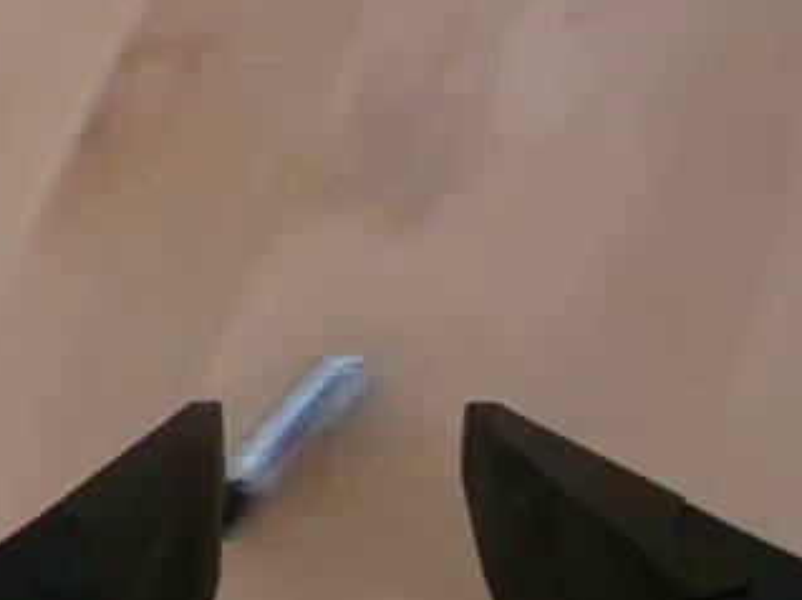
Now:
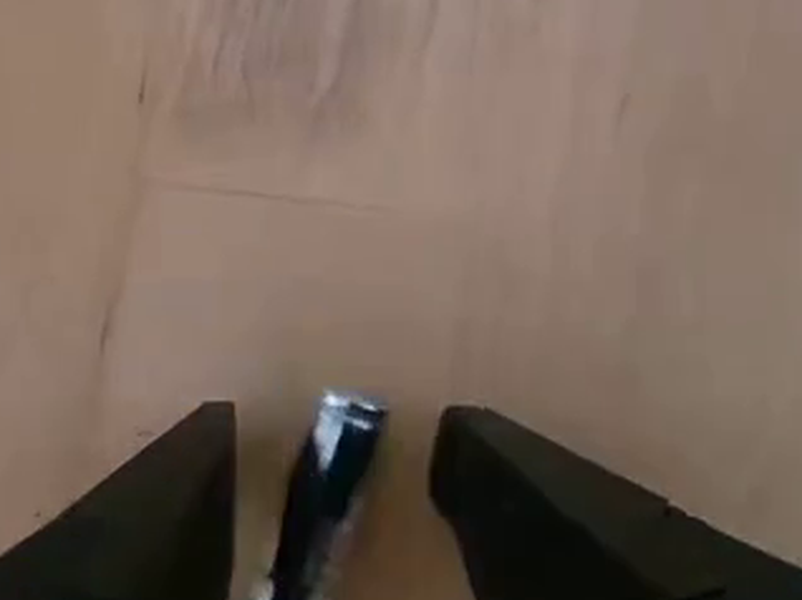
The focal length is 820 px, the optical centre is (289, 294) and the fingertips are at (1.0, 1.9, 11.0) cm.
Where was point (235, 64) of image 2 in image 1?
[361, 159]
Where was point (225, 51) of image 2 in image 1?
[355, 149]
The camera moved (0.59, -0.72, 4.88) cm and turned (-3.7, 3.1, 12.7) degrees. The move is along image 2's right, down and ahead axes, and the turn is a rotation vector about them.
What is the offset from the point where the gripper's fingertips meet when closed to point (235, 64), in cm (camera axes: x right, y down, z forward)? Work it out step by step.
In image 1: (361, 159)
Lens distortion: small
Corrected for the turn = (361, 159) rotated by (3.7, -3.1, -12.7) degrees = (280, 97)
Disparity in x = 280 - 235 = 45 px
Pixels from centre = 280 - 289 = -9 px
Depth = (focal length × move right - pixels from centre × move ahead) / disparity = (820 × 0.59 - (-9) × 4.88) / 45 = (483.8 - (-43.92)) / 45 = 527.72 / 45 = 11.7 cm
Right of the camera = (x - centre x) × depth / focal length = (235 - 289) × 11.7 / 820 = -0.8 cm
Down from the camera = (y - centre y) × depth / focal length = (64 - 294) × 11.7 / 820 = -3.3 cm
Offset = (right, down, depth) - fingertips = (-0.8, -3.3, 11.7) - (1.0, 1.9, 11.0) = (-1.8, -5.2, 0.7) cm
Would closing now pinch that exact spot? no
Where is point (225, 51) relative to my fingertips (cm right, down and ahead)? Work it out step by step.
In image 1: (355, 149)
Lens distortion: small
Corrected for the turn = (355, 149) rotated by (3.7, -3.1, -12.7) degrees = (272, 88)
Disparity in x = 272 - 225 = 47 px
Pixels from centre = 272 - 289 = -17 px
Depth = (focal length × move right - pixels from centre × move ahead) / disparity = (820 × 0.59 - (-17) × 4.88) / 47 = (483.8 - (-82.96)) / 47 = 566.76 / 47 = 12.1 cm
Right of the camera = (x - centre x) × depth / focal length = (225 - 289) × 12.1 / 820 = -0.9 cm
Down from the camera = (y - centre y) × depth / focal length = (51 - 294) × 12.1 / 820 = -3.6 cm
Offset = (right, down, depth) - fingertips = (-0.9, -3.6, 12.1) - (1.0, 1.9, 11.0) = (-1.9, -5.5, 1.1) cm
Would closing now pinch that exact spot? no
